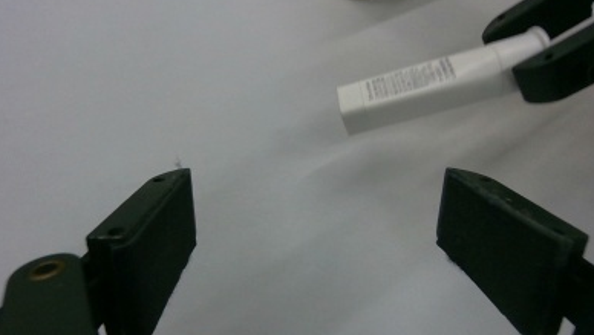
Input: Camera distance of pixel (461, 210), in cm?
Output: About 7.6 centimetres
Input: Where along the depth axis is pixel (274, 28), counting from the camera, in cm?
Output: About 27.3 centimetres
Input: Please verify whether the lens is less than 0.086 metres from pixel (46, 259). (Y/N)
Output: Y
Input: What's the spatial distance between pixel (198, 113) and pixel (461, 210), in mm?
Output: About 179 millimetres
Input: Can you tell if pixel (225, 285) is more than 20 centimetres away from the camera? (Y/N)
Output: N
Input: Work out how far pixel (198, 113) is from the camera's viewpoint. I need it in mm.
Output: About 216 millimetres
